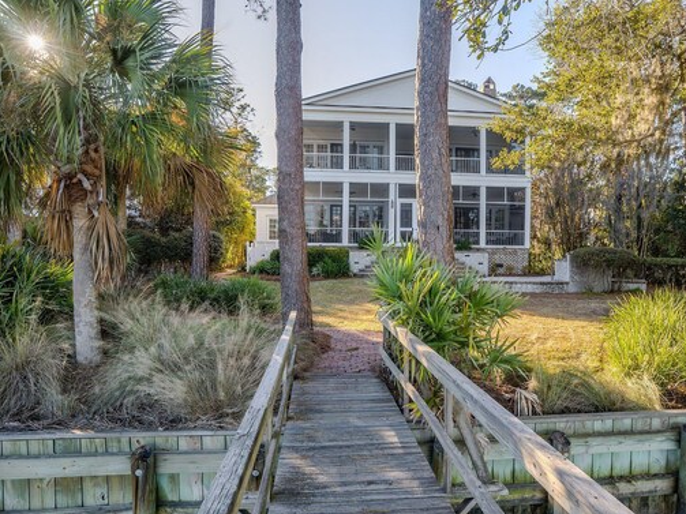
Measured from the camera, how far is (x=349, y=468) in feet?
11.4

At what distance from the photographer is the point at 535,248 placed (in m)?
25.6

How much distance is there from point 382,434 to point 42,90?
4803 mm

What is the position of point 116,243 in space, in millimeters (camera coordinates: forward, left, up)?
(5518, 2657, 158)

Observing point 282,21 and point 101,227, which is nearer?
point 101,227

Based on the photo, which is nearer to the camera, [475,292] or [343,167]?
[475,292]

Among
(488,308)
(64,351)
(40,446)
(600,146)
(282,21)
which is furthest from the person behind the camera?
(600,146)

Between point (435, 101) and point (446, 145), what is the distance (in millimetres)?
623

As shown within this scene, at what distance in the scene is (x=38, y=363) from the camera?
485 cm

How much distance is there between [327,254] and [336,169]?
4873 mm

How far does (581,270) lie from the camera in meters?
14.2

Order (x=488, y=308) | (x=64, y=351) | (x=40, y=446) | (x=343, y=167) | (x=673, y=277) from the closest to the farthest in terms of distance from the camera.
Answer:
(x=40, y=446) < (x=488, y=308) < (x=64, y=351) < (x=673, y=277) < (x=343, y=167)

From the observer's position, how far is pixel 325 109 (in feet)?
67.4

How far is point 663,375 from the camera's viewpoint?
4.74 m

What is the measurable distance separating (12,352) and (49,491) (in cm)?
163

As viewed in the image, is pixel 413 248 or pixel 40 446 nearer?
pixel 40 446

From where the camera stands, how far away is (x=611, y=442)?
400 cm

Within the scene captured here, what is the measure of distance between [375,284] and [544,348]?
10.3 feet

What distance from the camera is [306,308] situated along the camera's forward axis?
24.6ft

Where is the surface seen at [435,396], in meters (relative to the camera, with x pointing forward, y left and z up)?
(4.25, -0.89, -1.32)

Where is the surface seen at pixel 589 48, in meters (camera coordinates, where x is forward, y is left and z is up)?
(9.66, -5.38, 4.53)

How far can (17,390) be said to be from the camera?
4653 millimetres

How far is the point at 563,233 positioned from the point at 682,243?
17.7 ft
